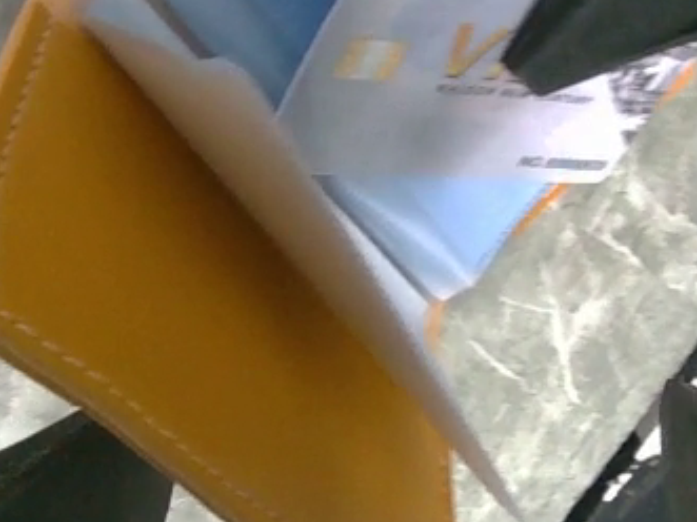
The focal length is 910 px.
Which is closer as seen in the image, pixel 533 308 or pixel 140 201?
pixel 140 201

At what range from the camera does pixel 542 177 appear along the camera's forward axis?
187mm

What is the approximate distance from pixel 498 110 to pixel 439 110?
0.013m

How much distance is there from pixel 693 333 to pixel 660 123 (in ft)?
0.249

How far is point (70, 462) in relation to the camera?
11.2cm

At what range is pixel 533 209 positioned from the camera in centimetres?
20.4

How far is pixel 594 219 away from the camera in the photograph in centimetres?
21.4

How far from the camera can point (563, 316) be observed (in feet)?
0.741

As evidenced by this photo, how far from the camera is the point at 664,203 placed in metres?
0.222

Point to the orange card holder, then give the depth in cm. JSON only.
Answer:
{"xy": [173, 329], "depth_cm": 11.0}

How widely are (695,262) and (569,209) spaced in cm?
5.3

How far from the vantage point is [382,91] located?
0.152m

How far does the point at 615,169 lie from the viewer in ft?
0.686

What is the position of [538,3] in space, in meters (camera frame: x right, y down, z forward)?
(0.030, -0.041, 0.143)

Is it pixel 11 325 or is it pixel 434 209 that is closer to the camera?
pixel 11 325

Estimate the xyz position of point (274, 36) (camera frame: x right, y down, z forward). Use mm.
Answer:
(-11, -35, 145)

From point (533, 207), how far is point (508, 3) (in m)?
0.070

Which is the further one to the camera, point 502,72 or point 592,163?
point 592,163
